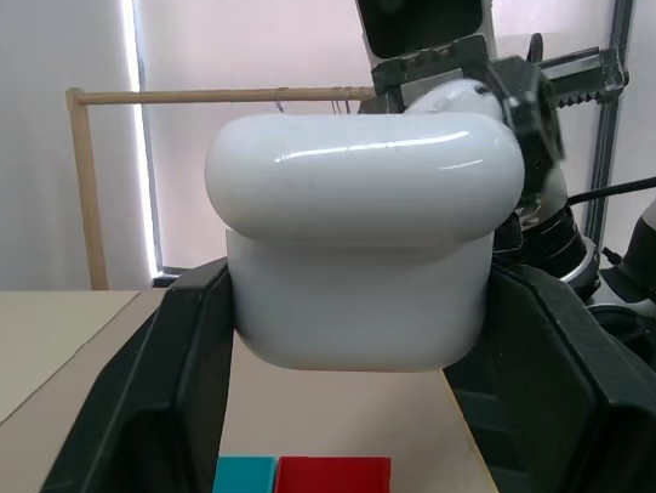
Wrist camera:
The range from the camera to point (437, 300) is 9 cm.
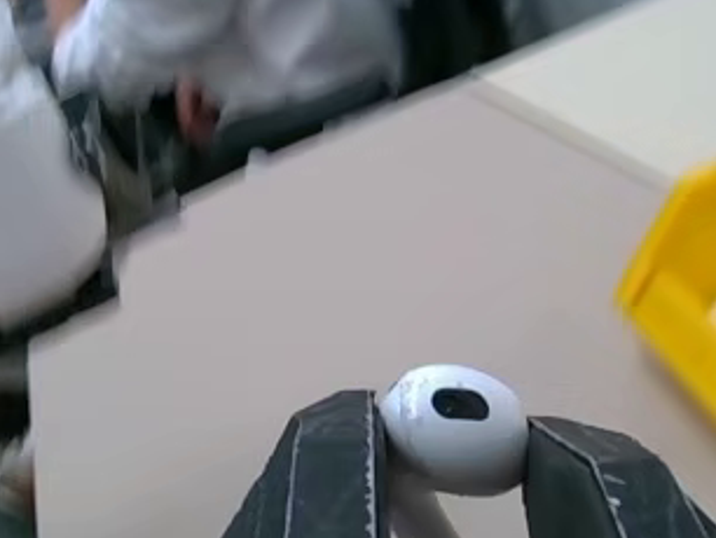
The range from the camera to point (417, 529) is 10 cm.
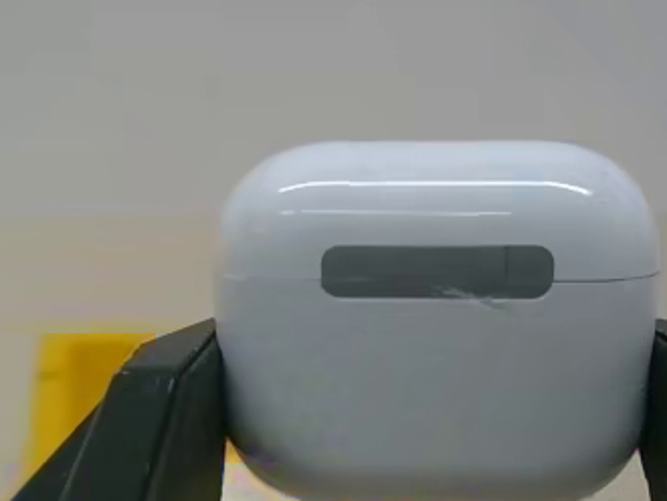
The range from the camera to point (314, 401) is 9 cm.
